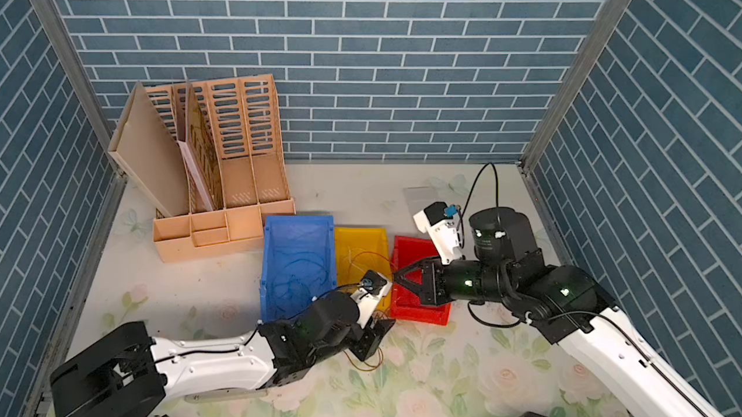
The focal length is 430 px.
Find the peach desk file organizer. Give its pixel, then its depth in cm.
(240, 121), 111.6 cm
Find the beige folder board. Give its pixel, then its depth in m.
(143, 139), 0.990 m
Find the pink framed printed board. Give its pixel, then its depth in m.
(196, 149), 0.904 m
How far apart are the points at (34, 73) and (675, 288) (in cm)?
130.6
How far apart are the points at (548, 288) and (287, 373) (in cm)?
35.1
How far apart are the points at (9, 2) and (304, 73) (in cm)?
60.8
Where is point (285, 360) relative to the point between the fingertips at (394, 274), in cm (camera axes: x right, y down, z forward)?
-17.2, 10.1, -10.7
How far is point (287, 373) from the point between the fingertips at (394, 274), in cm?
23.2
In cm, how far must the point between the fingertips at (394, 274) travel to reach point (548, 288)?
25.2
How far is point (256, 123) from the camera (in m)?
1.151
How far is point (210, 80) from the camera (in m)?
1.049
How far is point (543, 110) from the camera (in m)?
1.140
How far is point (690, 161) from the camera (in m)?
0.745
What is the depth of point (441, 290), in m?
0.613
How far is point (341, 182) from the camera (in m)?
1.205
